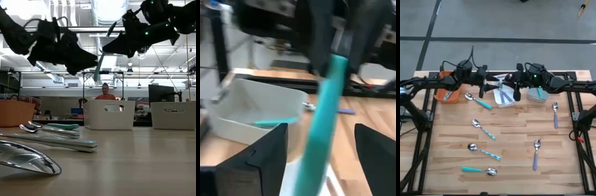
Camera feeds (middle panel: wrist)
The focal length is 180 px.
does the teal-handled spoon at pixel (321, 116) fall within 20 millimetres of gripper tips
Yes.

